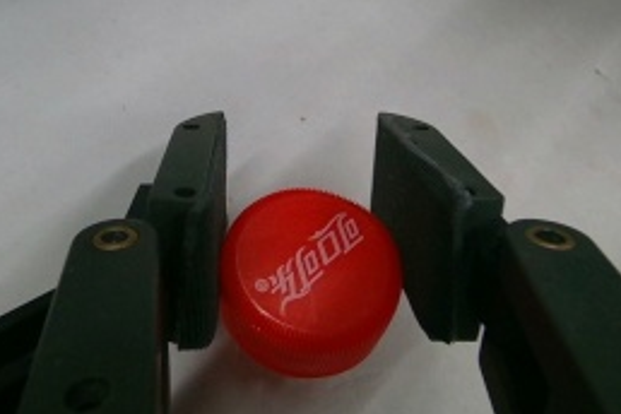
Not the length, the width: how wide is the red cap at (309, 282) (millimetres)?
approx. 29 mm
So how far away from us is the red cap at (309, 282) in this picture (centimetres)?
approx. 8.4 cm
